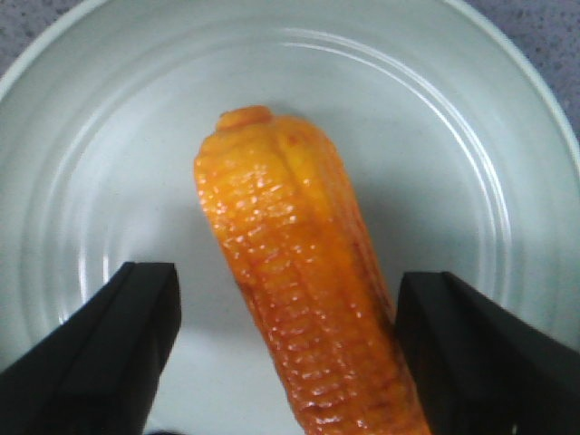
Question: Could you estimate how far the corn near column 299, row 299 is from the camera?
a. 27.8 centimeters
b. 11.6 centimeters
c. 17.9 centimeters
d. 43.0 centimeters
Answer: b.

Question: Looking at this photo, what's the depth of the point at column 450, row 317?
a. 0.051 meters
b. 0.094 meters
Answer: b.

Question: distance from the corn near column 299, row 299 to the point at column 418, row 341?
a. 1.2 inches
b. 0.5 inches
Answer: a.

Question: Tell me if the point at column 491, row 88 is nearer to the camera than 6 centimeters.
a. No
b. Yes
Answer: a.

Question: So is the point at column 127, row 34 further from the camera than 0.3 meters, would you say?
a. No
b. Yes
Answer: a.

